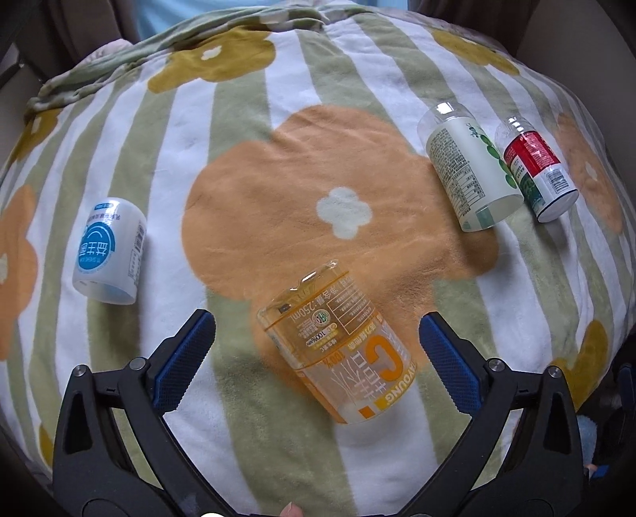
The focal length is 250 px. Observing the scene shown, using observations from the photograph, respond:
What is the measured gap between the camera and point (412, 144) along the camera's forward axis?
228 mm

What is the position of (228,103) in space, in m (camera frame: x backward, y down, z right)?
(-0.261, -0.179, -0.115)

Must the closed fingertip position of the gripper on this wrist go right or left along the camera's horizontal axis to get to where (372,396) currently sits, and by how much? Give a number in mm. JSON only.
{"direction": "right", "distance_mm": 26}

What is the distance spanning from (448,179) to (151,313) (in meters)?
0.262

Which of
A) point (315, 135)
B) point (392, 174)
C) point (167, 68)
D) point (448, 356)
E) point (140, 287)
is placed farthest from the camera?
point (167, 68)

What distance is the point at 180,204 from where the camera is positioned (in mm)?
202

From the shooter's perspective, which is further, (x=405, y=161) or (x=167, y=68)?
(x=167, y=68)

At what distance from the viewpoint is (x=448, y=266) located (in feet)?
0.571

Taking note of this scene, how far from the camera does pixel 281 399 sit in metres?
0.139

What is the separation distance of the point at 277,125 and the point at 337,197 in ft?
0.380

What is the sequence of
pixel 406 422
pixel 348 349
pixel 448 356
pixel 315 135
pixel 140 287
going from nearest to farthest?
pixel 448 356 → pixel 348 349 → pixel 406 422 → pixel 140 287 → pixel 315 135

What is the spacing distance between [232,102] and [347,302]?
284mm

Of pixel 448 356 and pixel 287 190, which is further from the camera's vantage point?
pixel 287 190

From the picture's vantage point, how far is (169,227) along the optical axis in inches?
7.52

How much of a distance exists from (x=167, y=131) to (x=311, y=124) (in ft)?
0.609

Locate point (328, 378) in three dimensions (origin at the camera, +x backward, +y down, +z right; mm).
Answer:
(-105, 65, 5)

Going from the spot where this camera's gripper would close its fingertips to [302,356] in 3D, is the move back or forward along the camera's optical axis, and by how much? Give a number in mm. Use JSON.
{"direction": "back", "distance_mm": 21}

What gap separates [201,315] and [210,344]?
16 millimetres

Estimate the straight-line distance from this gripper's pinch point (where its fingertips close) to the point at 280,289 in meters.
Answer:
0.049

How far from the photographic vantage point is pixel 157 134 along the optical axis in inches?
9.60

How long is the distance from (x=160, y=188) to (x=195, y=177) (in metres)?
0.042

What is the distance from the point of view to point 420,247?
181 millimetres

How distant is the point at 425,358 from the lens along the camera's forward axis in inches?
5.86

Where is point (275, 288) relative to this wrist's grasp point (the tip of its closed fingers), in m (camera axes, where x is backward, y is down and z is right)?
(-0.042, -0.003, -0.031)

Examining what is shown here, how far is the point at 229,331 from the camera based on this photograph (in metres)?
0.156

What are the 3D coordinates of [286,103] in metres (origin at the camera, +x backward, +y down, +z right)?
(-0.262, -0.170, -0.039)

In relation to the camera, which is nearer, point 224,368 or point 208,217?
point 224,368
